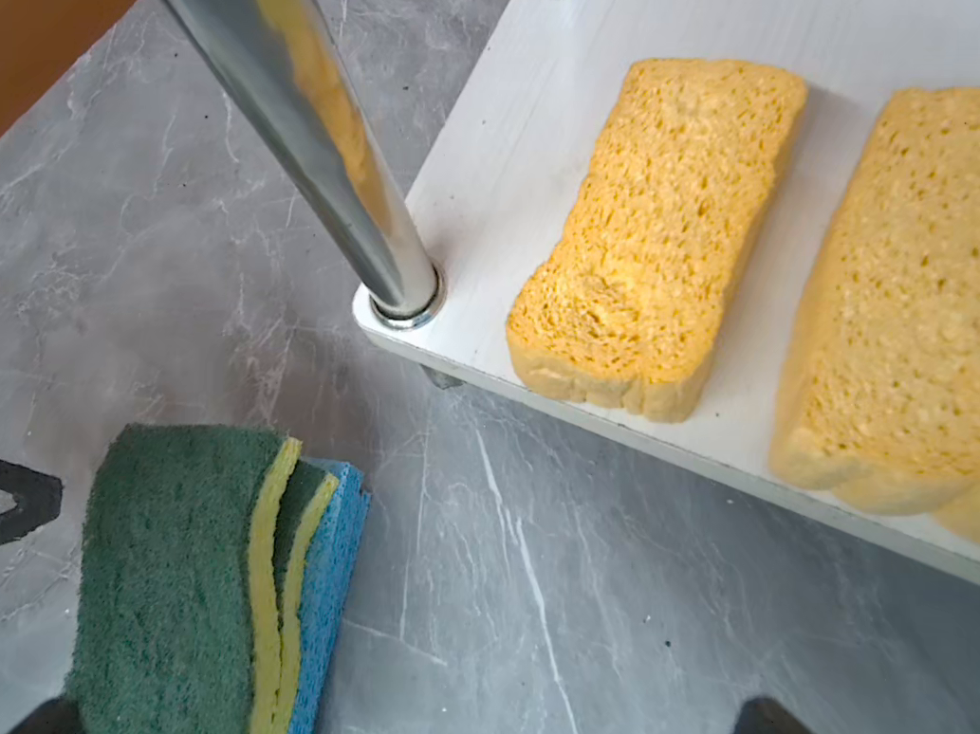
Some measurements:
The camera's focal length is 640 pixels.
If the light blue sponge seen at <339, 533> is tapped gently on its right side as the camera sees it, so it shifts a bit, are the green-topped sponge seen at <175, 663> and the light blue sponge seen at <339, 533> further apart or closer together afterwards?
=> Closer together
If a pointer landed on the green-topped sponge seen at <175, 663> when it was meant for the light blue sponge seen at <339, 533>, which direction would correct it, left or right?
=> Right
